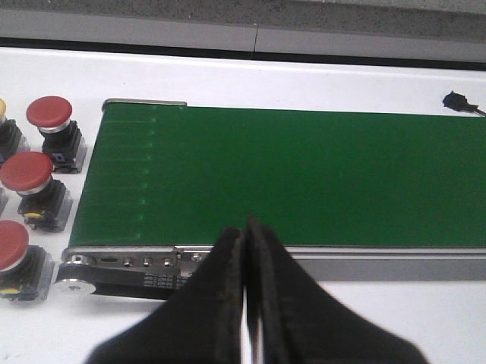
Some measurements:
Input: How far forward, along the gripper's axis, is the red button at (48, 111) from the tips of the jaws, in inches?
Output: Approximately 9.6 in.
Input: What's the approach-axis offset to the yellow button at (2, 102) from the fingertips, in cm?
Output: Approximately 25.2 cm.
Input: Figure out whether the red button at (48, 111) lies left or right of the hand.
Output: Left.
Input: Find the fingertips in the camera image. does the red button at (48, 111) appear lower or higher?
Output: Higher.
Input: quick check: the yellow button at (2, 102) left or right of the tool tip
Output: Left.
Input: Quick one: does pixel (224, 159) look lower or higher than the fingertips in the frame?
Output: Higher.
